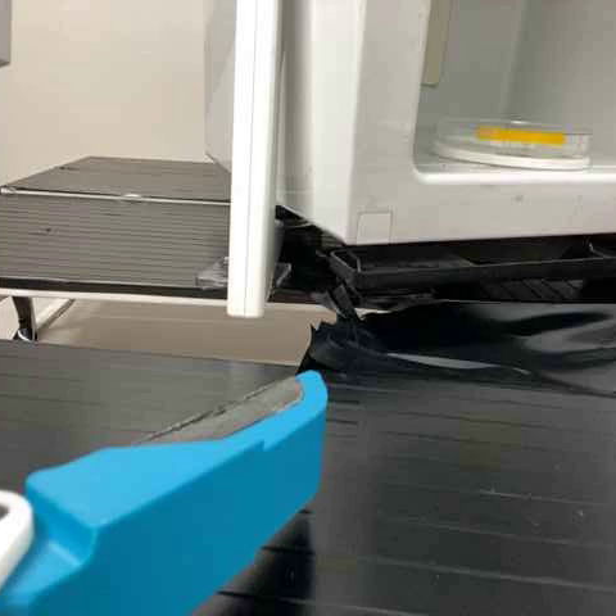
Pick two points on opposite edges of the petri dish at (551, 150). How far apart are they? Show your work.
Physical span ≈ 9.1 cm
Opposite edges: (436, 136), (588, 150)
Apparent span = √((588 − 436)² + (150 − 136)²) = 153 px
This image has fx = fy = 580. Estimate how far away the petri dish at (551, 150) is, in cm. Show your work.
Distance from the camera = focal length × physical span / apparent span = 580 × 9.1 / 153 = 34.5 cm
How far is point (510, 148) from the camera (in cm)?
33.6
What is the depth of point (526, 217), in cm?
32.4
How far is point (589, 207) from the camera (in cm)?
33.5
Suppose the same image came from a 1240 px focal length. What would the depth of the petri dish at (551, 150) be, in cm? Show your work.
Distance from the camera = focal length × physical span / apparent span = 1240 × 9.1 / 153 = 73.8 cm
